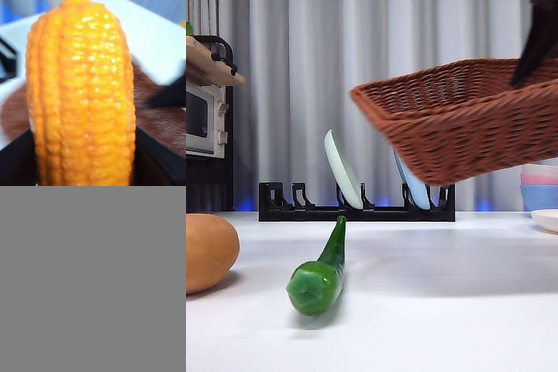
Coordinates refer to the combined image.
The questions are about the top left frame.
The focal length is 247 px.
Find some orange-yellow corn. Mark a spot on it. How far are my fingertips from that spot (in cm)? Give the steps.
Where the fingertips would meet: pixel (84, 130), depth ≈ 13.3 cm
Orange-yellow corn: pixel (80, 107), depth ≈ 9.1 cm
Ahead = object depth - fingertip depth = 9.1 - 13.3 = -4.2 cm
Right of the fingertips ≈ -0.1 cm
Down from the fingertips ≈ -1.7 cm
Total distance = √(ahead² + right² + down²) = √((-4.2)² + (-0.1)² + (-1.7)²) = 4.5 cm
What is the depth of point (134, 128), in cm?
10.5
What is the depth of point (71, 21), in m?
0.094
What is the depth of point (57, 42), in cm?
9.3
